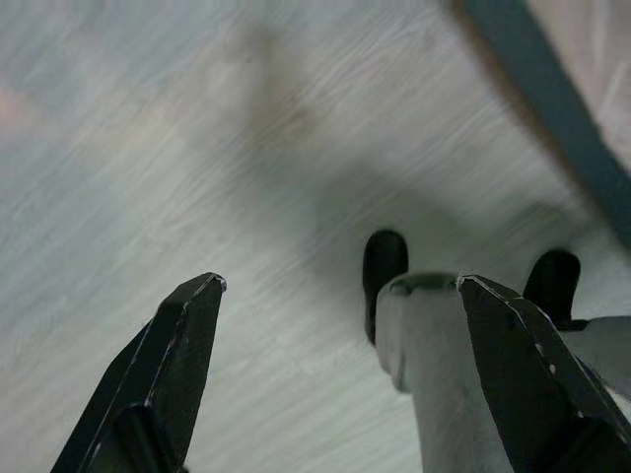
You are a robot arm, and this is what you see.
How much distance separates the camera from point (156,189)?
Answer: 68.1 centimeters
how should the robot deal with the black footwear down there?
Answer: leave it alone, someone's wearing it
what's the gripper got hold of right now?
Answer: nothing, its jaws are open and empty.
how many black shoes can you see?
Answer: there are two black shoes.
